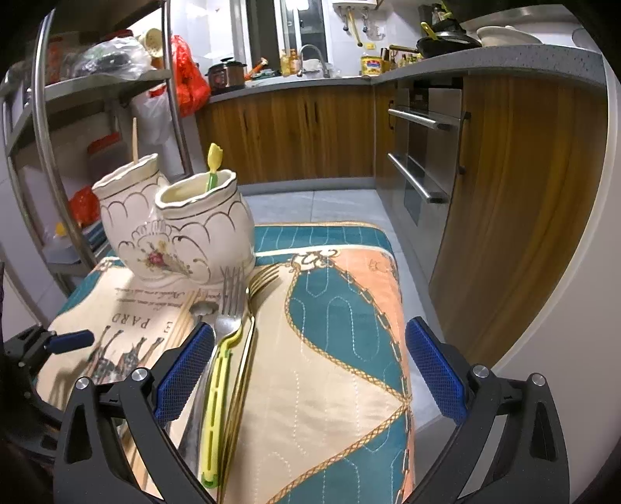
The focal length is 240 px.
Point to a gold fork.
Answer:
(248, 310)

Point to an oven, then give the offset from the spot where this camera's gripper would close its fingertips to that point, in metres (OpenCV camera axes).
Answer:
[422,155], offset (0.365, -0.370, 0.547)

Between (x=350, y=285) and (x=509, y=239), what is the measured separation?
324 mm

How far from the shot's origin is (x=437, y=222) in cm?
62.2

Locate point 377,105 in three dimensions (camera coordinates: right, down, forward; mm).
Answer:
(398, -912, 1192)

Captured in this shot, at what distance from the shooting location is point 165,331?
0.183m

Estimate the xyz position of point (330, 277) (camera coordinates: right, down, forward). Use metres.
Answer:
(0.018, 0.020, 0.225)

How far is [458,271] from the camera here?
0.513 m

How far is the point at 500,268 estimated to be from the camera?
13.15 inches

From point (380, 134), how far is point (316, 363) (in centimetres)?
140.3

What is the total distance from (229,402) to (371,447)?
0.094 meters

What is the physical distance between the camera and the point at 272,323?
0.189 m

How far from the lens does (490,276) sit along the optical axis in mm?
370

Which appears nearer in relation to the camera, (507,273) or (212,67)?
(507,273)

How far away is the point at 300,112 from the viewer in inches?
51.68

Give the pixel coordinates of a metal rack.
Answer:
(77,115)

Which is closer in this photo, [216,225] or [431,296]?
[216,225]

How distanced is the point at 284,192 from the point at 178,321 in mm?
1577

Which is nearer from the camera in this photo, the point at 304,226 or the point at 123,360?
the point at 123,360

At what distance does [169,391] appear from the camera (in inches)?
2.38

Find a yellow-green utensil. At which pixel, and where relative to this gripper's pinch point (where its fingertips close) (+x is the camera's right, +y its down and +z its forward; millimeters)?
(215,403), offset (-64, 61, -2)
